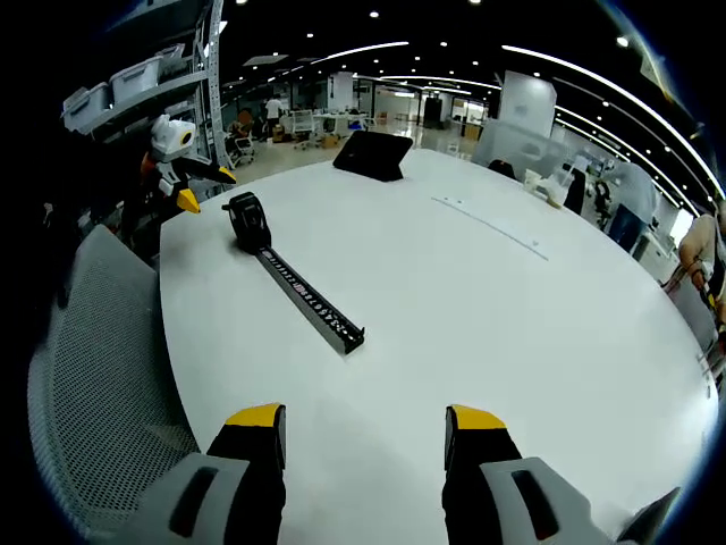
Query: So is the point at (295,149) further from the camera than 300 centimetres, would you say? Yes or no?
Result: Yes.
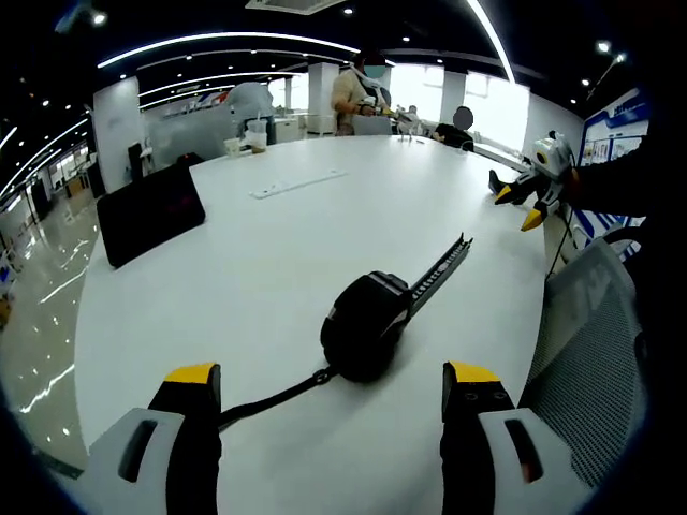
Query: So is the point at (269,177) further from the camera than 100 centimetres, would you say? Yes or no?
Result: No.
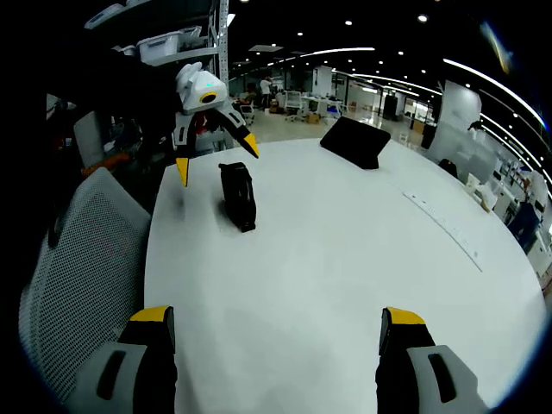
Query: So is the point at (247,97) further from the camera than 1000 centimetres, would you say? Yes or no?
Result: No.
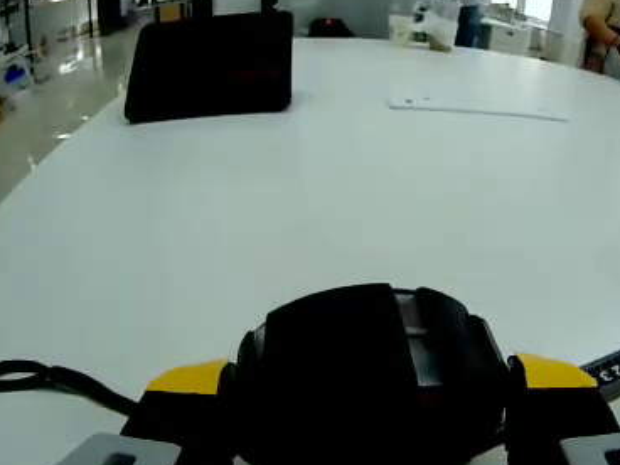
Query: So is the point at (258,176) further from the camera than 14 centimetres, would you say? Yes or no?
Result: Yes.
